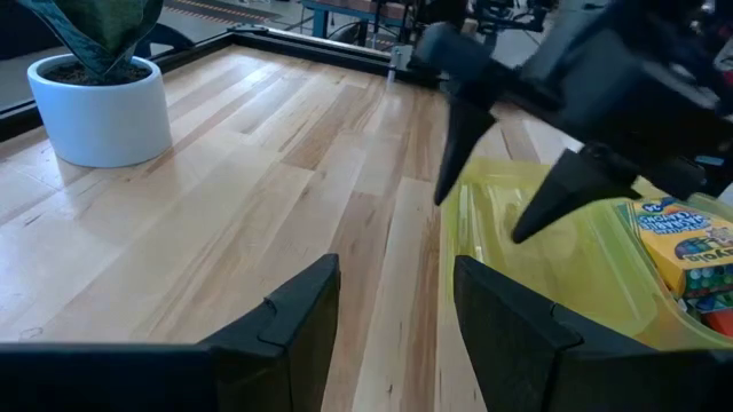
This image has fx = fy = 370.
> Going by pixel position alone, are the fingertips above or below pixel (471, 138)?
In the 2D image, the fingertips are below pixel (471, 138).
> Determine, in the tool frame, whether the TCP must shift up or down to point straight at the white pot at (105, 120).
Go up.
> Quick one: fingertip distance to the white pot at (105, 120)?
315mm away.
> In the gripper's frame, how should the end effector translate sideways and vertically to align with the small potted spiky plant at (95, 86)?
It's 231mm left and 48mm up.
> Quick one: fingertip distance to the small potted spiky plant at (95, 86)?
319mm away.
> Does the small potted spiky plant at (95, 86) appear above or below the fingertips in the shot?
In the shot, the small potted spiky plant at (95, 86) is above the fingertips.
